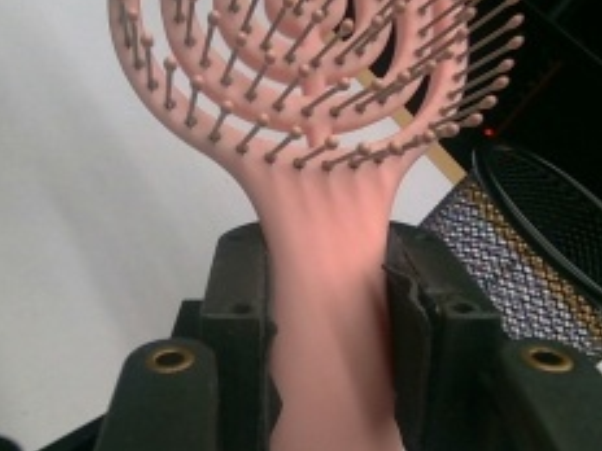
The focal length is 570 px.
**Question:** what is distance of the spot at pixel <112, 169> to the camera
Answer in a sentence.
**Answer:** Along the camera's viewing axis, the spot at pixel <112, 169> is 24.2 cm out.

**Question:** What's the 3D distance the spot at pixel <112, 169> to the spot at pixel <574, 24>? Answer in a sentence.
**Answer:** The spot at pixel <112, 169> and the spot at pixel <574, 24> are 180.6 cm apart.

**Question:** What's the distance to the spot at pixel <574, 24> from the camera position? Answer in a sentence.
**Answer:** Relative to the camera, the spot at pixel <574, 24> sits at a depth of 170.5 cm.

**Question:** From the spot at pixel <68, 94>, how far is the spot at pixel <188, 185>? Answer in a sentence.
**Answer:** Measured in 3D, the distance from the spot at pixel <68, 94> to the spot at pixel <188, 185> is 7.1 cm.

